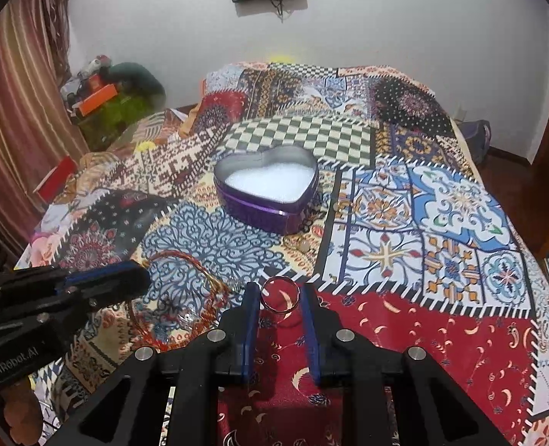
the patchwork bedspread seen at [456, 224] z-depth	19.0 cm
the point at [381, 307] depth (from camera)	13.0 cm
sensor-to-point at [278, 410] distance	8.1 cm
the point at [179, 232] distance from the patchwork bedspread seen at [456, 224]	27.1 cm
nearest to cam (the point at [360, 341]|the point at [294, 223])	The point at [360, 341]
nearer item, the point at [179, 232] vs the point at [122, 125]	The point at [179, 232]
